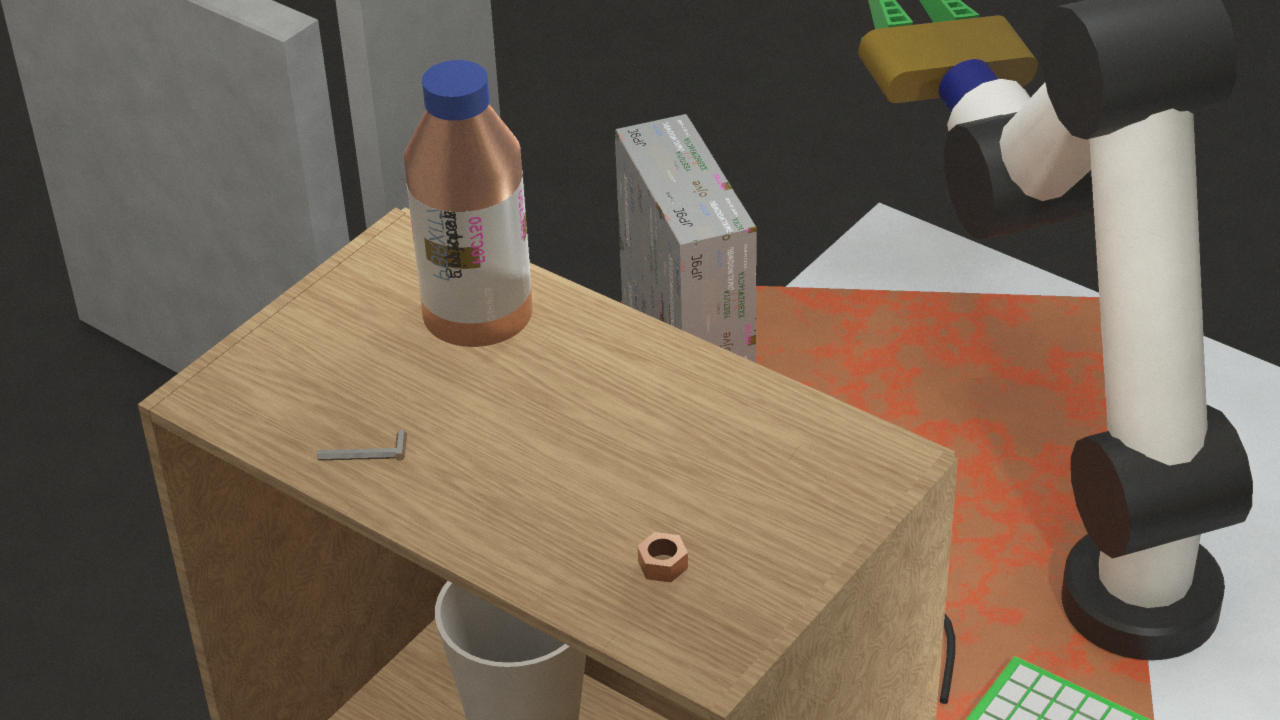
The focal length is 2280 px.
Prompt: Tell me how far into the scene the bottle located at 467,212 sits, measured from the camera.
Response: Somewhere near 105.5 cm.

Prompt: Estimate how far from the lens the box located at 684,236 is.
Response: 180.3 cm, roughly.

Prompt: how far the nut located at 662,547 from the bottle located at 467,212
Response: Around 18.5 cm, point to point.

Prompt: Camera distance of the point at 918,427?
Response: It's 193.6 cm away.

Prompt: Straight-line distance, the hex key located at 368,453 to the box located at 684,236?
Response: Roughly 78.5 cm in a straight line.

Prompt: How far does the nut located at 662,547 lie from the point of view of this shot?
Response: The nut located at 662,547 sits about 99.5 cm away.

